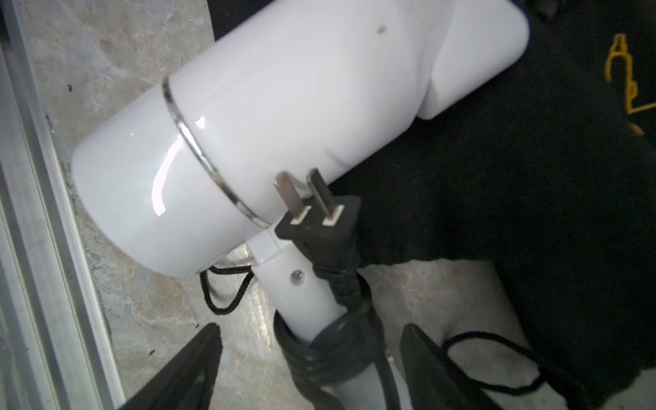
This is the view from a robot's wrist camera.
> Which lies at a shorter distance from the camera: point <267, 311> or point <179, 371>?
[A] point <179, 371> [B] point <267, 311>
A
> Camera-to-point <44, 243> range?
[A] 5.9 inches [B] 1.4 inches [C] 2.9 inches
A
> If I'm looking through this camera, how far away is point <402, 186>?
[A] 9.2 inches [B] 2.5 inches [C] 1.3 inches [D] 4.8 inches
D
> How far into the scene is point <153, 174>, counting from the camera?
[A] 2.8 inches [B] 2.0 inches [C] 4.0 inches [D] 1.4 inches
A
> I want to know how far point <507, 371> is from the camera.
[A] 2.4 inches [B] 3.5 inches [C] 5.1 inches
C
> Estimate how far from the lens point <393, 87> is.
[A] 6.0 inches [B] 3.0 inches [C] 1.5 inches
B
